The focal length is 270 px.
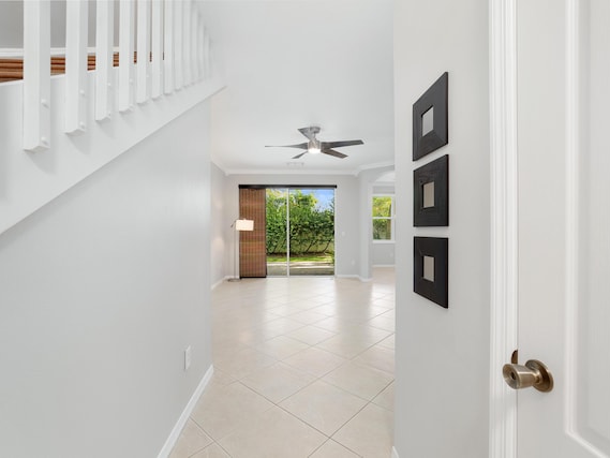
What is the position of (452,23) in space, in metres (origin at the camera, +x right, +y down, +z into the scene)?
(0.50, -0.69, 0.90)

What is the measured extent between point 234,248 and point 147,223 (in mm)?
5510

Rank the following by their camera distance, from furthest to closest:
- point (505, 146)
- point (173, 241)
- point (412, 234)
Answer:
point (173, 241) > point (412, 234) > point (505, 146)

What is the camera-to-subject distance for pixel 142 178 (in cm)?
128

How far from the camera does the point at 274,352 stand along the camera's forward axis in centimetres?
272

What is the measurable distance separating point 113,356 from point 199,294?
1.00 metres

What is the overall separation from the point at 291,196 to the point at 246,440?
573 centimetres

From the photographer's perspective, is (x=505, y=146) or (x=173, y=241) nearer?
(x=505, y=146)

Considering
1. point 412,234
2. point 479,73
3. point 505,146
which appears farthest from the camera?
point 412,234

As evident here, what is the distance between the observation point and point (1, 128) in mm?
615

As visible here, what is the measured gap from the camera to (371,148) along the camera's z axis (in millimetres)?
4867

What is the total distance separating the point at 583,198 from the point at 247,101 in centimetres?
311

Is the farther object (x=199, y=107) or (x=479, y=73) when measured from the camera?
(x=199, y=107)

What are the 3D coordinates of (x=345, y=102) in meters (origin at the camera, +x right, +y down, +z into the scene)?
(0.46, -1.43, 3.03)

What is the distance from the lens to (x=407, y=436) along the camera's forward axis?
1264 mm

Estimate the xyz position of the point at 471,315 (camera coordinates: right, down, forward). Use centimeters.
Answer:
(51, 27, 81)

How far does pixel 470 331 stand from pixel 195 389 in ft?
6.16

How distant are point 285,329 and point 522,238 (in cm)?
307

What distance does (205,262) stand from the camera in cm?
221

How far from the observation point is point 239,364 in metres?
2.47

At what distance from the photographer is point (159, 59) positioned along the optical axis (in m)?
1.27

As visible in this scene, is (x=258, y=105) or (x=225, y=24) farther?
(x=258, y=105)

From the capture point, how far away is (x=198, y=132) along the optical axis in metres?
2.04
